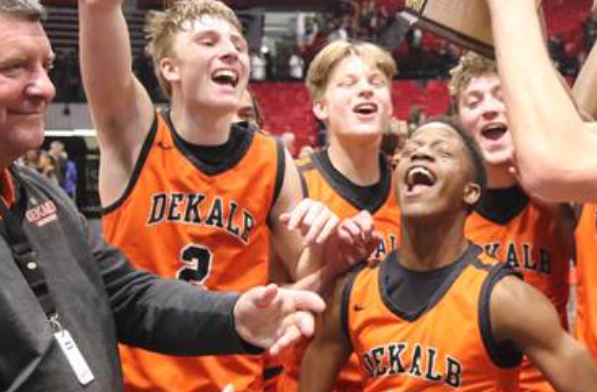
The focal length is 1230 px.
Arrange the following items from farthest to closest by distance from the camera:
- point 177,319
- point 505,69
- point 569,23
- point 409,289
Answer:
point 569,23 > point 409,289 > point 177,319 > point 505,69

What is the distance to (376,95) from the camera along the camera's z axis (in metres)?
4.45

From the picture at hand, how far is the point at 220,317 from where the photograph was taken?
294 centimetres

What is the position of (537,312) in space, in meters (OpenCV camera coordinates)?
(0.68, 0.33, 3.44)

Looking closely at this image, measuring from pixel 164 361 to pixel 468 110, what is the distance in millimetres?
1397

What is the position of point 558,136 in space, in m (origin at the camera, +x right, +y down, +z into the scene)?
(0.49, -0.11, 2.28)

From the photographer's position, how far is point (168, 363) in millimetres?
3857

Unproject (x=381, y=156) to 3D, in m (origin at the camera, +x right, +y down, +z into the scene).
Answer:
(0.33, -0.15, 4.81)

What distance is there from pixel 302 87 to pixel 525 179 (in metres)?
22.6

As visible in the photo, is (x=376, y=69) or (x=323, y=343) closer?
(x=323, y=343)

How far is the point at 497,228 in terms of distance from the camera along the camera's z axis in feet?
13.9

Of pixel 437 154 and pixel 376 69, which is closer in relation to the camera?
pixel 437 154

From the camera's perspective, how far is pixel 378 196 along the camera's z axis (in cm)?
453

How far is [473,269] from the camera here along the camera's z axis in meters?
3.60

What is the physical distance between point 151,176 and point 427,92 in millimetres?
20319

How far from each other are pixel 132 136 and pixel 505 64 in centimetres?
185

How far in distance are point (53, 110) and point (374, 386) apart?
19.7 meters

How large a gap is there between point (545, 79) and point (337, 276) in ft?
4.28

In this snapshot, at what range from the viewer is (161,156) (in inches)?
156

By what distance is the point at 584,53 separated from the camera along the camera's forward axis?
2273 cm

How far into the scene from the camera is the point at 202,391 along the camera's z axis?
3.85 meters

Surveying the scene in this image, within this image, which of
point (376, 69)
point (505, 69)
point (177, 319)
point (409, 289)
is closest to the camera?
point (505, 69)
